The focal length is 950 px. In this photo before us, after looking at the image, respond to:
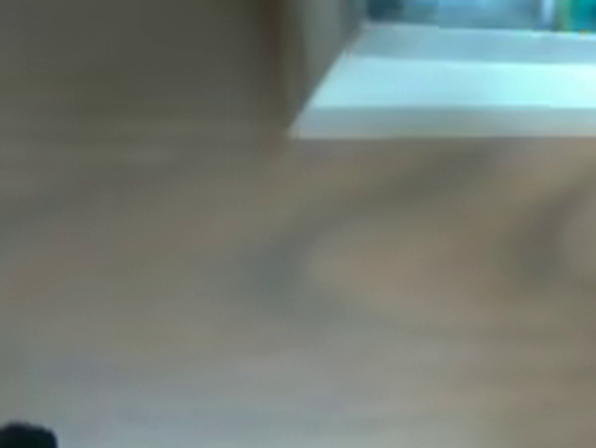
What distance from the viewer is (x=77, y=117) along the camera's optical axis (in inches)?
12.61

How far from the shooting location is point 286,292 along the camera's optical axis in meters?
0.322

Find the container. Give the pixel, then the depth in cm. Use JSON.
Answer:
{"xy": [574, 82], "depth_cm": 28.3}

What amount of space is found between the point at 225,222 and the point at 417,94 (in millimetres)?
77

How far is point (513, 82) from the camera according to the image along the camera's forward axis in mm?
280

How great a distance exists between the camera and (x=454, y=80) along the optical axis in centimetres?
27.5

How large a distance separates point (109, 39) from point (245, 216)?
7.4cm

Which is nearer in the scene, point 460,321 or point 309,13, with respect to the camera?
point 309,13

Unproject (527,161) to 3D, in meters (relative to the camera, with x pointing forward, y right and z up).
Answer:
(0.339, 0.084, 0.023)

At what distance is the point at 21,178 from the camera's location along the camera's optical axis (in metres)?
0.316

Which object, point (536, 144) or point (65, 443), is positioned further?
point (536, 144)

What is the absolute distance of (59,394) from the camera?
30.9 centimetres

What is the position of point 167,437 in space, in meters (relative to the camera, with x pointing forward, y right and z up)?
(0.312, -0.038, -0.065)

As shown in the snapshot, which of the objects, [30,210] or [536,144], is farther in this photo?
[536,144]

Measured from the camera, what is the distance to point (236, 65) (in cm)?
32.9

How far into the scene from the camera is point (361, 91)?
0.291 m

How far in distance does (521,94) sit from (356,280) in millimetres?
85
